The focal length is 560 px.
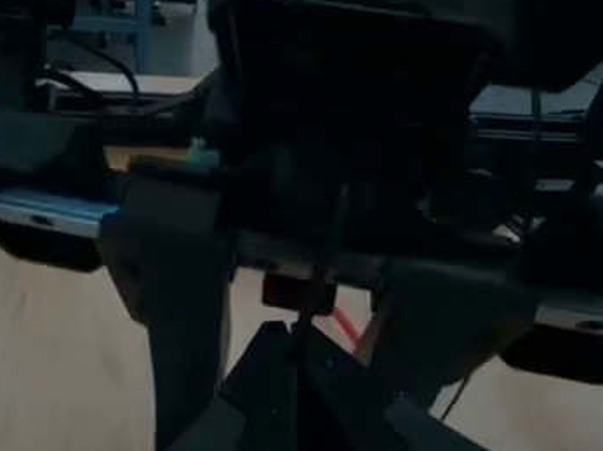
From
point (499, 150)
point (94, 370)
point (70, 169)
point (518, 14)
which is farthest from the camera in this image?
point (499, 150)

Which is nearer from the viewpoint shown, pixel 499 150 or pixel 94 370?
pixel 94 370

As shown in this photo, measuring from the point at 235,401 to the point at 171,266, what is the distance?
6.0 centimetres

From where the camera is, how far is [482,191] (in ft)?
0.481

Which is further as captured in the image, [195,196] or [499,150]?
[499,150]

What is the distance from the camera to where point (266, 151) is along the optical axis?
0.448ft

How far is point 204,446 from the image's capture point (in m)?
0.059

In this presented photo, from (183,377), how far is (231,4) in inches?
3.10

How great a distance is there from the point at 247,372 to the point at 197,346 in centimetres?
4.7

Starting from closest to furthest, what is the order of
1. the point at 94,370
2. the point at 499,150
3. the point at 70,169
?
1. the point at 70,169
2. the point at 94,370
3. the point at 499,150

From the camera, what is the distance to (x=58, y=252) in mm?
146

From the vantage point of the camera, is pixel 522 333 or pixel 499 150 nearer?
pixel 522 333

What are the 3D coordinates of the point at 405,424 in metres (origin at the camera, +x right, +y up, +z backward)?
(0.012, -0.024, -0.067)

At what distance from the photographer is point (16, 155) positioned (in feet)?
0.415

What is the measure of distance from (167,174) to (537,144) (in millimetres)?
512

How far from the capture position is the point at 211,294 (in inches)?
4.95

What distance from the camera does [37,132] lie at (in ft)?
0.427

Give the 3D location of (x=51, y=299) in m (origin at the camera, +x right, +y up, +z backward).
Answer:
(-0.125, -0.037, -0.268)

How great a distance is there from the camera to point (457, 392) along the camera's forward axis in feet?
0.873

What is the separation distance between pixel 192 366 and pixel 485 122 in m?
0.517

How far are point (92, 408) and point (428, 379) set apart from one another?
0.147 m

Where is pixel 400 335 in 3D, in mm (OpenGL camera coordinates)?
(22, -25, -130)

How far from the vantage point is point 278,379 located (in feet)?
0.258
